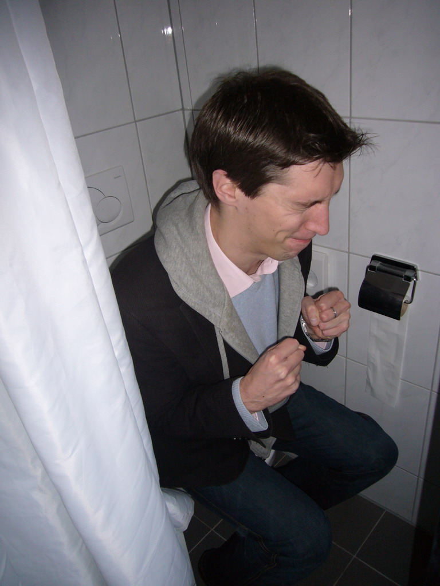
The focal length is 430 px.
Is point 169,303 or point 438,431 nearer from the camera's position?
point 169,303

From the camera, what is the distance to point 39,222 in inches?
21.3

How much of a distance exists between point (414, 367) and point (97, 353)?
37.3 inches

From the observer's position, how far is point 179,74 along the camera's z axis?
1395mm

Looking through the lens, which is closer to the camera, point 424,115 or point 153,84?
point 424,115

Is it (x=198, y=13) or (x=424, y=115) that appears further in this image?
(x=198, y=13)

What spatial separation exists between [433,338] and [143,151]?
1021 millimetres

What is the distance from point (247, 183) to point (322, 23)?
1.45 ft

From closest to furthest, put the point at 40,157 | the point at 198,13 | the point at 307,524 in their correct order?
1. the point at 40,157
2. the point at 307,524
3. the point at 198,13

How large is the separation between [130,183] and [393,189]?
2.58 ft

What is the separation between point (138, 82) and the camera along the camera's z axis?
1.31 m

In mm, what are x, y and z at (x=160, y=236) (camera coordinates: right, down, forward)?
(-143, -136, 1042)

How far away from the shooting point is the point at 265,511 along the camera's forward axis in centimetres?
104

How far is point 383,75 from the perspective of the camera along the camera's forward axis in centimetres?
95

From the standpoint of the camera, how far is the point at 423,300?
3.65 ft

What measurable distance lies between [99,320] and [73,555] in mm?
525

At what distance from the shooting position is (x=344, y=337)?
4.47 ft

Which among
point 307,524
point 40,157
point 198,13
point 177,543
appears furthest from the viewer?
point 198,13

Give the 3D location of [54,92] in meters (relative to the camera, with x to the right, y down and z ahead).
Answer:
(-0.21, -0.25, 0.54)

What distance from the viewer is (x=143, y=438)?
81 centimetres

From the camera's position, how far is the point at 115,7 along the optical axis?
118cm

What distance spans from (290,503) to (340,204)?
78cm

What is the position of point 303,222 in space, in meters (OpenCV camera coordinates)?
(0.18, -0.15, 0.93)
